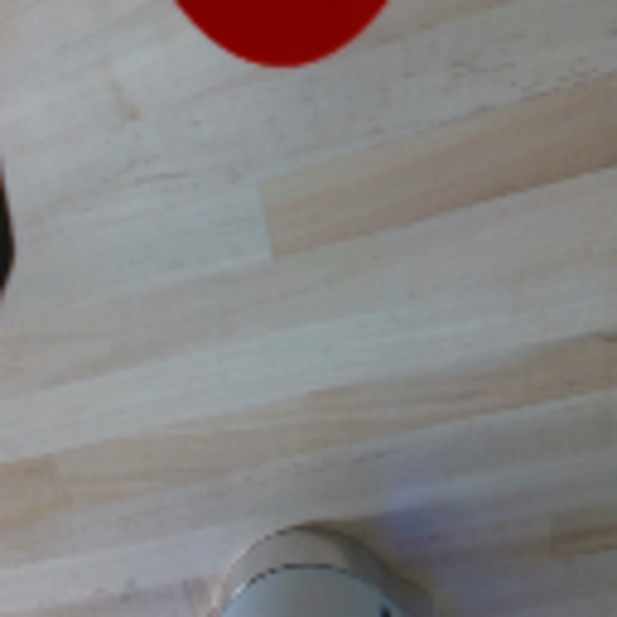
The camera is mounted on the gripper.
- Depth reading at pixel (498,335)?
- 33.1cm
- Depth reading at pixel (7,79)?
- 28.4cm
- Depth reading at pixel (45,204)?
- 31.1cm
- Depth reading at pixel (402,84)?
- 27.5cm
- Depth reading at pixel (556,60)?
- 26.7cm
- Depth reading at pixel (378,262)?
- 31.6cm
- Could you check if pixel (60,257) is closer to the camera than 75cm? Yes or no?
- Yes
